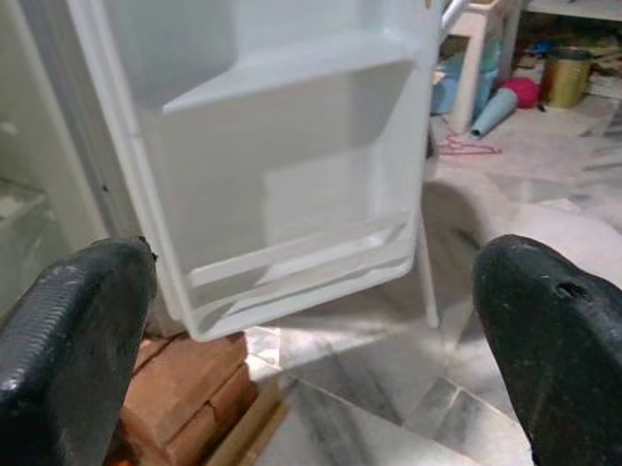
The stacked bricks at (197,388) to the spot at pixel (385,349), how far? Reply in plain English.
Answer:
A straight line from the stacked bricks at (197,388) to the spot at pixel (385,349) would be 43.1 cm long.
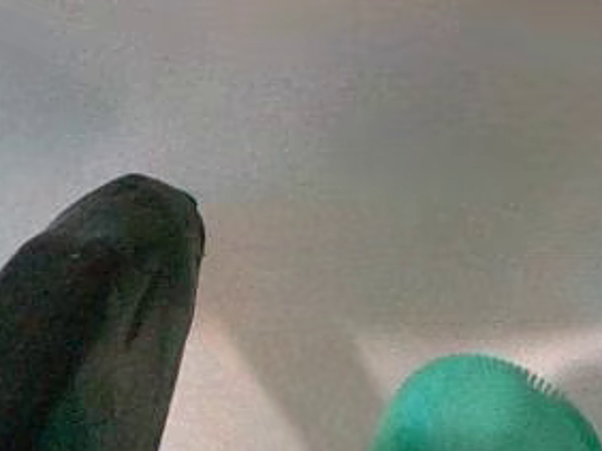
The spot at pixel (75,101) to the spot at pixel (173,283), how far? Reply in plain English.
Answer:
A straight line from the spot at pixel (75,101) to the spot at pixel (173,283) would be 2.7 cm long.
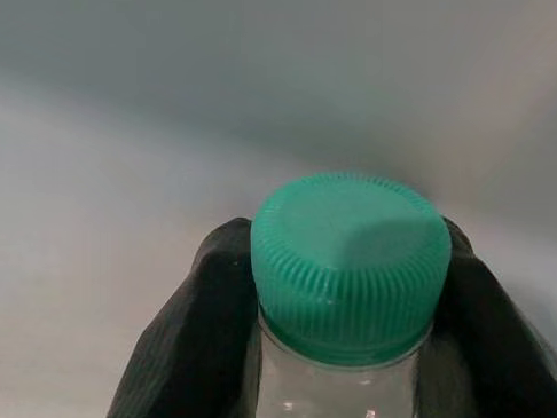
The spot at pixel (344,285) to the ribbed green cap at (351,266), how far? Reply in plain English.
Answer:
A straight line from the spot at pixel (344,285) to the ribbed green cap at (351,266) would be 0.3 cm long.
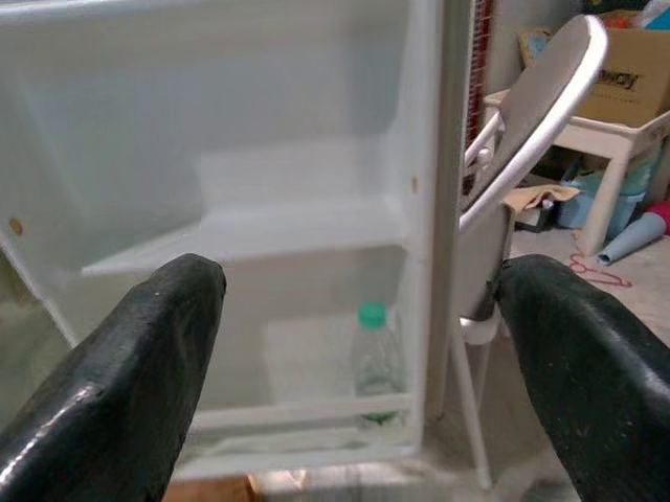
The spot at pixel (589,228) to the folded ironing board at (543,104), how far? Reply in plain English.
Answer:
A straight line from the spot at pixel (589,228) to the folded ironing board at (543,104) would be 106.0 cm long.
